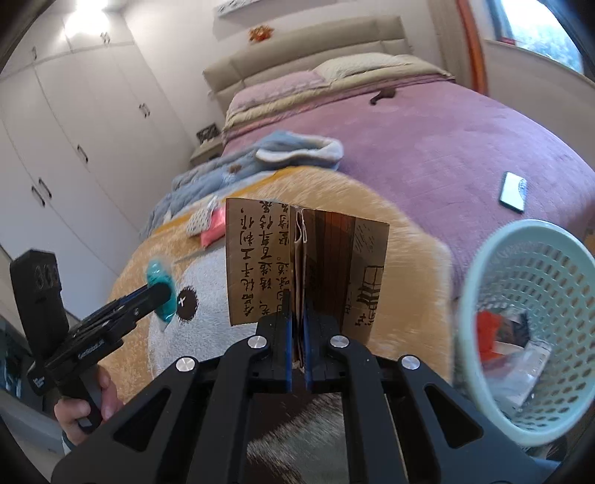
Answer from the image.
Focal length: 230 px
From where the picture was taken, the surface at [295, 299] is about 4 in away.
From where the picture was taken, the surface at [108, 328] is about 4 in away.
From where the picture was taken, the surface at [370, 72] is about 46 in away.
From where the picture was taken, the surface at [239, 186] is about 16 in away.
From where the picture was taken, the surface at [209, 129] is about 78 in away.
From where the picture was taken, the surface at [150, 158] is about 56 in away.
